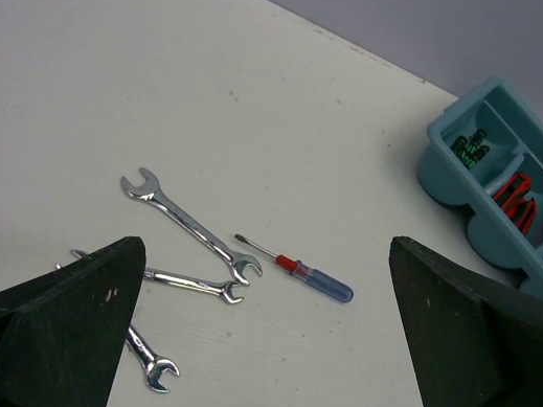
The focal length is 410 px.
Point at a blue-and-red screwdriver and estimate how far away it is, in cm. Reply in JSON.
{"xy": [315, 278], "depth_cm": 47.6}
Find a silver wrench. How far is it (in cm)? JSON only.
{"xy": [155, 364], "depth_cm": 37.1}
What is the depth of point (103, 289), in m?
0.116
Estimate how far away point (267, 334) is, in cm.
43.1
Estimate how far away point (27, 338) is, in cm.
8.2
